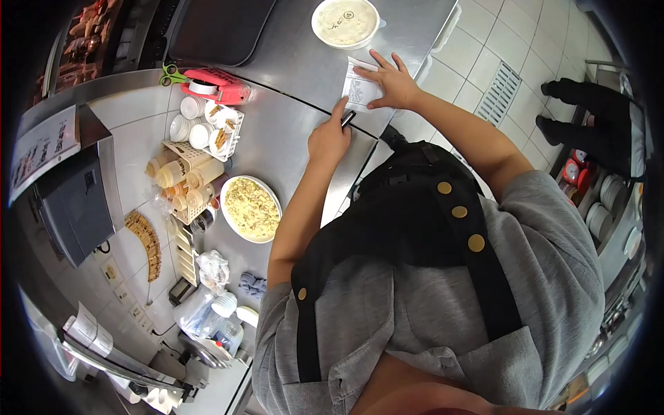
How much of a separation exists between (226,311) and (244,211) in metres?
0.668

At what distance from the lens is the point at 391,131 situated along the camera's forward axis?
3.873 feet

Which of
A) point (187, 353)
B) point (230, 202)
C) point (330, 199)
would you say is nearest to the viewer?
point (330, 199)

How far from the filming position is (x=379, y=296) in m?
0.177

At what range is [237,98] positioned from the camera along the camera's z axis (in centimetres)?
46.3

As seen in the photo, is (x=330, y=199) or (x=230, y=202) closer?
(x=330, y=199)

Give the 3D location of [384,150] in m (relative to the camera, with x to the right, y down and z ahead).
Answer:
(0.282, -0.338, 1.196)

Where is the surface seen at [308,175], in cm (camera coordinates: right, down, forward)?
(-5.4, -6.4, 41.6)

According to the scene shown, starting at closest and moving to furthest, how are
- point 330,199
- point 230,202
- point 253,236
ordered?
point 330,199, point 230,202, point 253,236

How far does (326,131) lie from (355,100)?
11.9cm

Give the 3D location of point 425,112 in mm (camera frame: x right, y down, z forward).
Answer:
(166, -177, 342)

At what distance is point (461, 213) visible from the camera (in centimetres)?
17.5

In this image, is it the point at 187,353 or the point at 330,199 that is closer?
the point at 330,199

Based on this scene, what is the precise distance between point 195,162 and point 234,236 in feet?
2.146

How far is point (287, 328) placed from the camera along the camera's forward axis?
213 mm

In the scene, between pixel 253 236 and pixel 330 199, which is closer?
pixel 330 199

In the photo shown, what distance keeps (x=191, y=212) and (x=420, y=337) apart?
72.3cm

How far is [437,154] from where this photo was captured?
0.418 meters

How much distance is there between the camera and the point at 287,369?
0.564ft

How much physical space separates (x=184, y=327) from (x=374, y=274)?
1.148 metres

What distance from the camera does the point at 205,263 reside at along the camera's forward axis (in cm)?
80.4

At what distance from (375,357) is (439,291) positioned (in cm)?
7.3

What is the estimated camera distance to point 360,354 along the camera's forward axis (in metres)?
0.137
